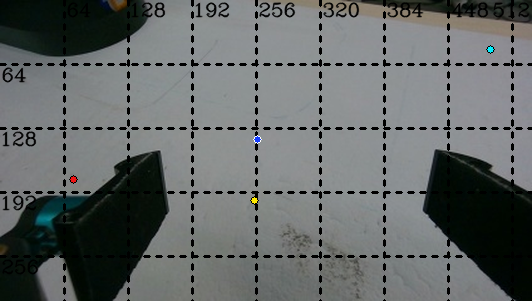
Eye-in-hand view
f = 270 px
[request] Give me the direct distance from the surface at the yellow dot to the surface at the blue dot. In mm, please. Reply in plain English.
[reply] From the surface at the yellow dot to the surface at the blue dot it is 53 millimetres.
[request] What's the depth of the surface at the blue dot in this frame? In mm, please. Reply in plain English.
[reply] In this image, the depth of the surface at the blue dot is roughly 213 millimetres.
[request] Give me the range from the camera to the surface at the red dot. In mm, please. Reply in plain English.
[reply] Relative to the camera, the surface at the red dot sits at a depth of 200 millimetres.
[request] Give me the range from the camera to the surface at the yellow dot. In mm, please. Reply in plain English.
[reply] The z-distance from the camera to the surface at the yellow dot is 180 millimetres.
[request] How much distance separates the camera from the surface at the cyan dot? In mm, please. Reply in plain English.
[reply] The photo places the surface at the cyan dot at a depth of 271 millimetres.
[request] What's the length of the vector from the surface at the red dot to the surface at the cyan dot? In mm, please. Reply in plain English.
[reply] The surface at the cyan dot lies at a distance from the surface at the red dot of about 394 millimetres.
